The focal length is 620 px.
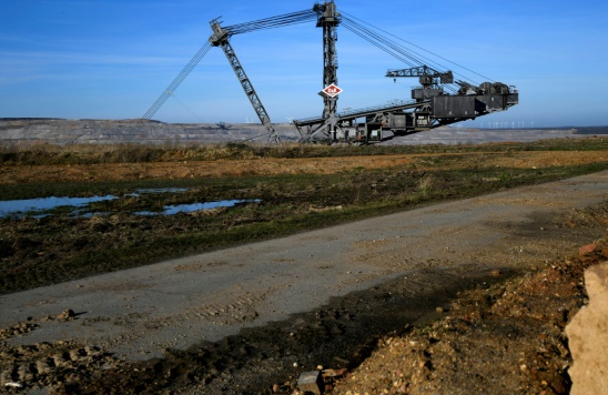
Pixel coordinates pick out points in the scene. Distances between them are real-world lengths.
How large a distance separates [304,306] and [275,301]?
1.64ft

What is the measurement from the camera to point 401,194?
78.8ft

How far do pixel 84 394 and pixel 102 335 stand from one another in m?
1.65

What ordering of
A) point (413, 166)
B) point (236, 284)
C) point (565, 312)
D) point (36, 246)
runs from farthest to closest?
point (413, 166)
point (36, 246)
point (236, 284)
point (565, 312)

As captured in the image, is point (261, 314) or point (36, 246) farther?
point (36, 246)

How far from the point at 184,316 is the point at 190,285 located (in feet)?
5.22

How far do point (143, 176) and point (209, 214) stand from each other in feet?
56.4

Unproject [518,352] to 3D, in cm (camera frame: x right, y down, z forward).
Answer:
(206, 149, 602)

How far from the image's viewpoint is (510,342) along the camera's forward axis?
635cm

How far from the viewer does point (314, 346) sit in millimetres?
7294

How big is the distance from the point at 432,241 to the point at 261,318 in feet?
19.8

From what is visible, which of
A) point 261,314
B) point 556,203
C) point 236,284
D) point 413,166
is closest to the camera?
point 261,314

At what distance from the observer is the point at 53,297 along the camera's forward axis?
9374 mm

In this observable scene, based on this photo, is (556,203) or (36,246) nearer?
(36,246)

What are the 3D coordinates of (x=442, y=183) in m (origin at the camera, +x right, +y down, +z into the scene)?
(6.20, -0.63, 27.84)

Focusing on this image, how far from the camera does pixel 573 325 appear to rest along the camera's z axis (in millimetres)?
4583

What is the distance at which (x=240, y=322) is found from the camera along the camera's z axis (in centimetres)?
814

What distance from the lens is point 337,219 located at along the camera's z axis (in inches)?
679

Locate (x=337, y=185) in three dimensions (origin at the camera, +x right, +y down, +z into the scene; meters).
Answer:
(1.50, -0.52, 27.49)

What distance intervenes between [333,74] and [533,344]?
5709 cm

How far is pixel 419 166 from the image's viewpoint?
3945 cm

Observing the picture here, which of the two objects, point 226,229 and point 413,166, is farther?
point 413,166

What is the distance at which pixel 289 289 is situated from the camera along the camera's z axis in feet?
31.9
